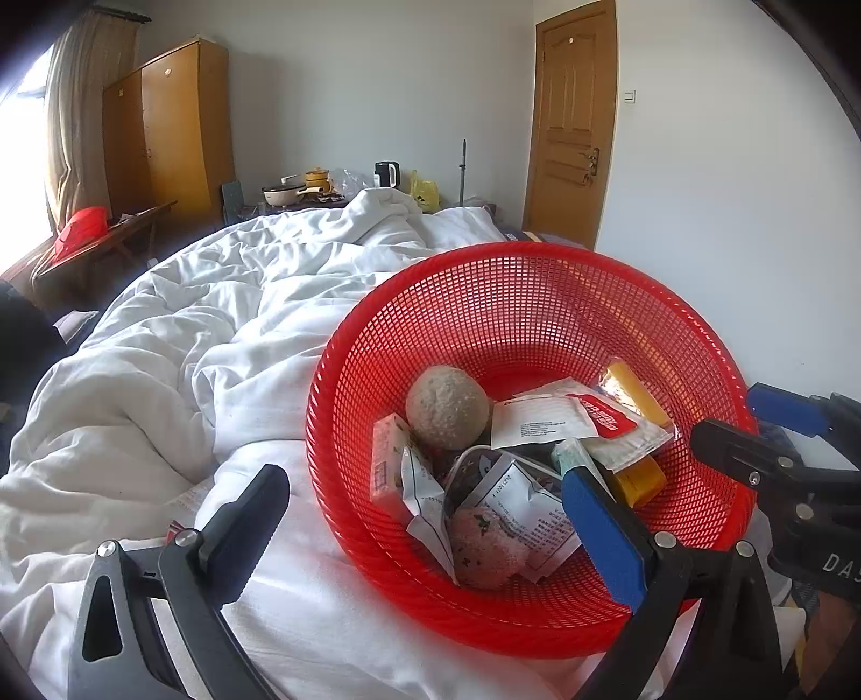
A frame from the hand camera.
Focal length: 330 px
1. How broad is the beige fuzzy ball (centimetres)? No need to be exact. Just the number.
6
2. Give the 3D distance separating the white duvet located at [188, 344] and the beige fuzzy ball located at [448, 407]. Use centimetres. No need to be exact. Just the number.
43
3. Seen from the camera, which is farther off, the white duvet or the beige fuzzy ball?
white duvet
